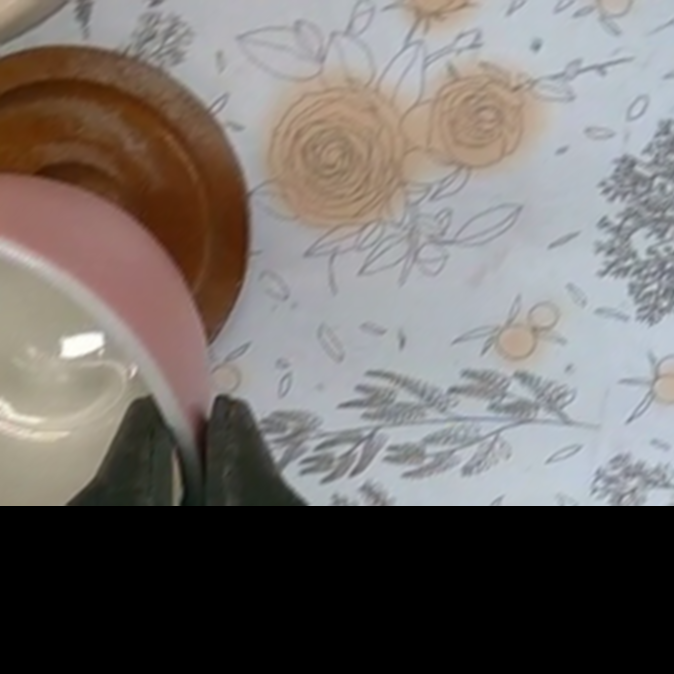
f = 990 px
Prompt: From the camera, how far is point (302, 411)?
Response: approximately 31.0 cm

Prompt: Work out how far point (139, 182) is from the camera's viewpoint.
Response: approximately 28.7 cm

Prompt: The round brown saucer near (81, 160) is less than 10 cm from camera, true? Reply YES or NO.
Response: NO

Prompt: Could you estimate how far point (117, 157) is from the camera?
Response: approximately 28.7 cm

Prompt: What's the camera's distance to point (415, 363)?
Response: approximately 30.7 cm

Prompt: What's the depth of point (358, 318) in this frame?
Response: approximately 30.5 cm

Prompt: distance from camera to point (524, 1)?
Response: approximately 28.9 cm

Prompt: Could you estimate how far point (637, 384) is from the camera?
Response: approximately 30.7 cm

